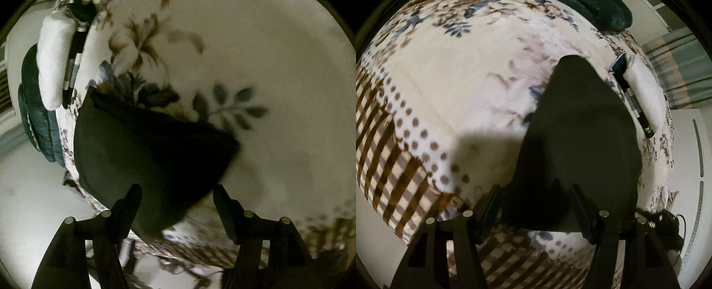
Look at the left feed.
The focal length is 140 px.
1. Give the depth of the blanket near (267, 55) relative to the camera.
[a] 10.7 cm
[b] 6.3 cm
[c] 18.2 cm
[d] 31.0 cm
b
2. Estimate the distance that separates the spot at (85, 103) and the blanket near (267, 55).
[a] 75.7 cm
[b] 23.0 cm
[c] 50.9 cm
[d] 34.2 cm
b
3. Identify the one closer to the camera: the spot at (99, 88) or the spot at (72, 94).
[a] the spot at (72, 94)
[b] the spot at (99, 88)
b
4. What distance separates the spot at (85, 103) from the camera?
[a] 16.6 cm
[b] 4.4 cm
[c] 8.5 cm
[d] 32.2 cm
a
